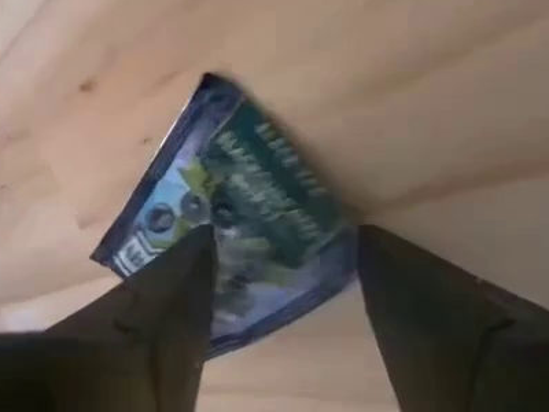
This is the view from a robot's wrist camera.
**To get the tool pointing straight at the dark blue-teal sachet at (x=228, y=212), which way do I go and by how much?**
16 millimetres left; 2 millimetres up

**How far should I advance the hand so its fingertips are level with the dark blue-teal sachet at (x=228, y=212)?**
12 millimetres

